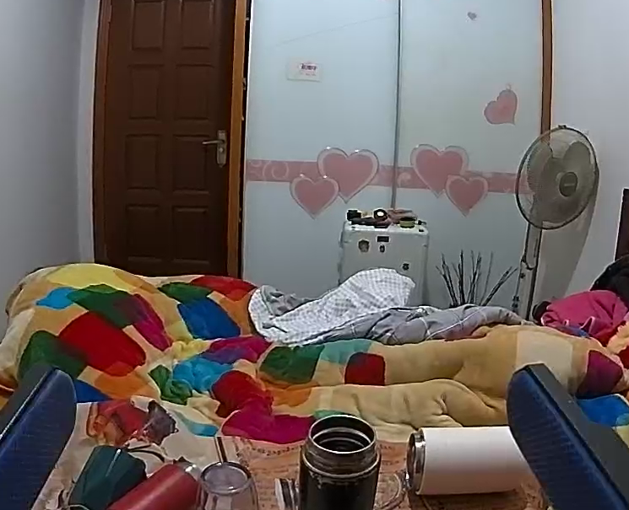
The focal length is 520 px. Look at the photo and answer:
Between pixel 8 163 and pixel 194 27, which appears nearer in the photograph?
pixel 8 163

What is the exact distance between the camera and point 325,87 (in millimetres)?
2350

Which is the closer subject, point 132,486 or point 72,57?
point 132,486

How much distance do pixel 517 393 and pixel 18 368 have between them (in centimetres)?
104.8

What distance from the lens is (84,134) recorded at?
9.455 ft

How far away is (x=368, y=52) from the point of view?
2.320 metres

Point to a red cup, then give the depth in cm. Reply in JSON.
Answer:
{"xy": [156, 506], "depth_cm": 48.6}

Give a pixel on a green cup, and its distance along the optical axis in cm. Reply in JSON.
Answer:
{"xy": [105, 476], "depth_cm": 50.5}

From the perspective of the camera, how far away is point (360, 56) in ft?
7.626

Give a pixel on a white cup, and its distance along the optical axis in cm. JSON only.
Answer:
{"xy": [469, 461], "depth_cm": 55.1}

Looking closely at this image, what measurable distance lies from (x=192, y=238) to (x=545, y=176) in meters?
2.023

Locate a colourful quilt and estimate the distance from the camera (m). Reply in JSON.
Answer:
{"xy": [207, 337], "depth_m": 1.237}

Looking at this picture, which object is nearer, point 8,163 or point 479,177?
point 8,163

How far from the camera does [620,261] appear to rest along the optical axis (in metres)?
1.557

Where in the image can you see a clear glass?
(230, 506)

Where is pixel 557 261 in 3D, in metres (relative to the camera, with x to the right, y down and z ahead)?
(1.209, 0.047, 2.384)

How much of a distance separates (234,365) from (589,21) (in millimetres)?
2098

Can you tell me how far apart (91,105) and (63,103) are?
25.4cm

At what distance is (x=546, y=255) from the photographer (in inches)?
97.82

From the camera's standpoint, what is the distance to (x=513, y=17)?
7.554 ft

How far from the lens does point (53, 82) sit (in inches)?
95.66

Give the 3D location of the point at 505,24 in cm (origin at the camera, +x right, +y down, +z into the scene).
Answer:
(97.7, -114.4, 230.9)
